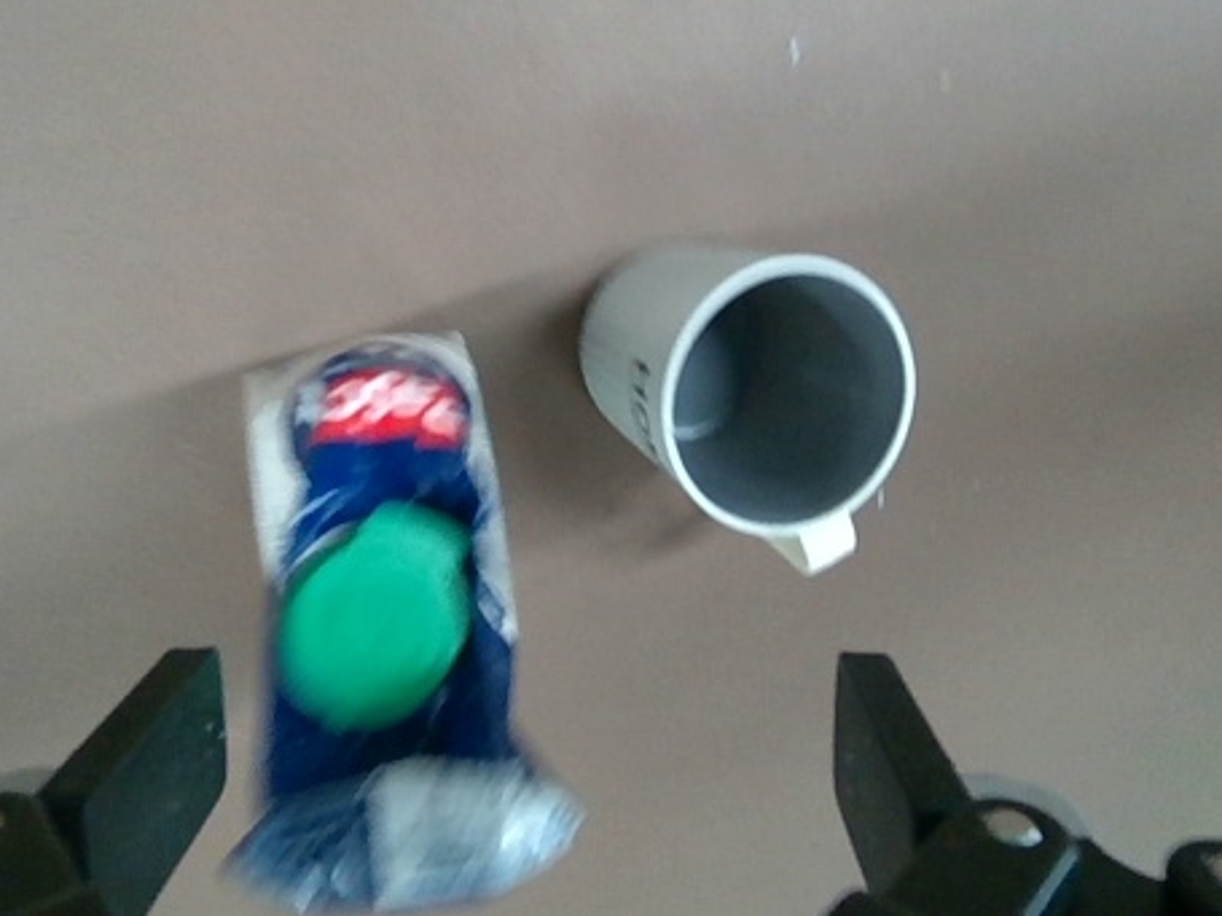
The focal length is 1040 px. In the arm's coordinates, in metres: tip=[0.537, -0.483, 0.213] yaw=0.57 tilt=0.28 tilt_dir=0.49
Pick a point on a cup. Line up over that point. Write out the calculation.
Cup: at (756, 369)
Going straight down, the gripper lands at: (470, 591)
Gap right in the picture: about 0.135 m
Gap up in the picture: about 0.017 m
Picture right, in the arm's axes = (cos(yaw), sin(yaw)) = (cos(0.57), sin(0.57)) = (0.842, 0.540)
Picture up, in the arm's axes = (-sin(yaw), cos(yaw)) = (-0.540, 0.842)
Move = gap right * picture right + gap up * picture up = 0.135 * (0.842, 0.540) + 0.017 * (-0.540, 0.842) = (0.104, 0.087) m
Goal = tip + move = (0.537, -0.483) + (0.104, 0.087) = (0.641, -0.396) m
Distance to move = sqrt(0.104^2 + 0.087^2) = 0.136 m
Lined up before the move (within 0.02 m)? 0.136 >= 0.02, so no
